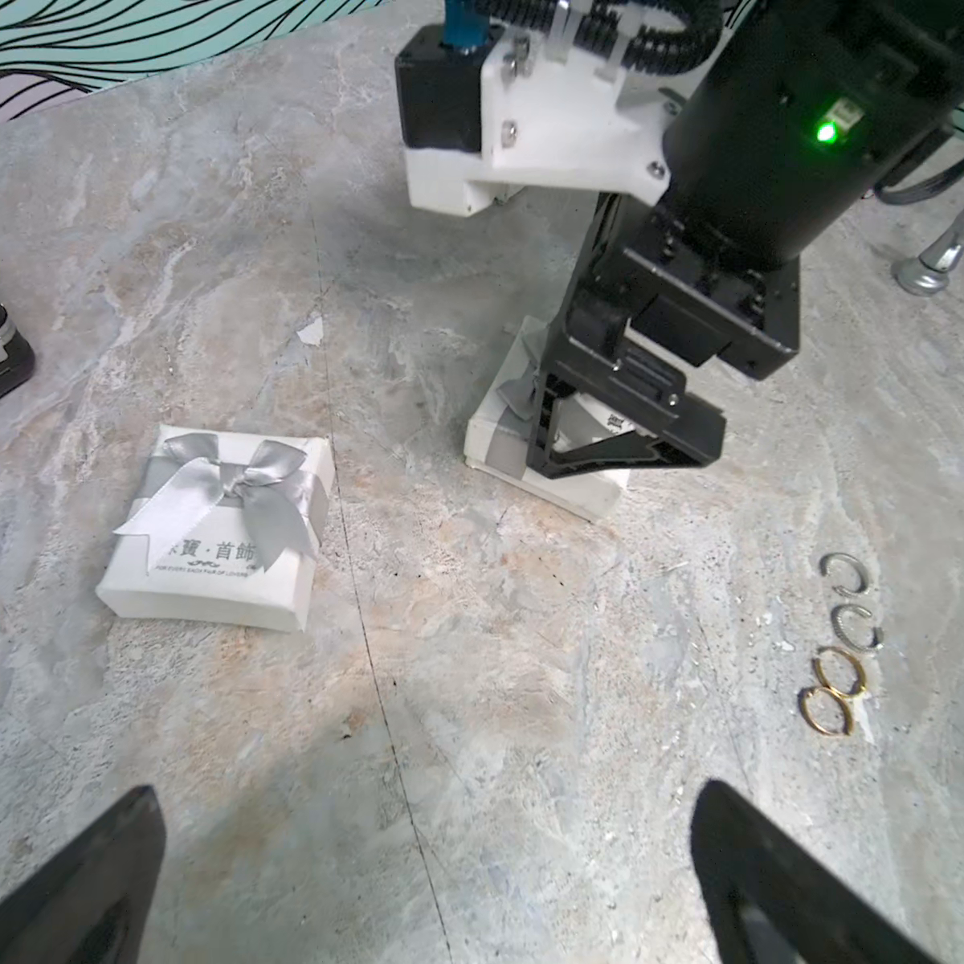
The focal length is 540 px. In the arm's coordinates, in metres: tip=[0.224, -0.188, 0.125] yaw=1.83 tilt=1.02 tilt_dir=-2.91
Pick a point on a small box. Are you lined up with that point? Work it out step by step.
Small box: at (210, 584)
Spot straight below the gripper: (414, 825)
Offset right in the image ≈ -0.077 m
Offset up in the image ≈ 0.071 m
Image right, in the arm's axes = (cos(yaw), sin(yaw)) = (cos(1.83), sin(1.83)) = (-0.256, 0.967)
Image up, in the arm's axes = (-sin(yaw), cos(yaw)) = (-0.967, -0.256)
Move = offset right * image right + offset up * image up = -0.077 * (-0.256, 0.967) + 0.071 * (-0.967, -0.256) = (-0.049, -0.093) m
Goal = tip + move = (0.224, -0.188) + (-0.049, -0.093) = (0.175, -0.281) m
Distance to move = sqrt((-0.049)^2 + (-0.093)^2) = 0.105 m
Lined up (within 0.02 m)? 0.105 >= 0.02, so no
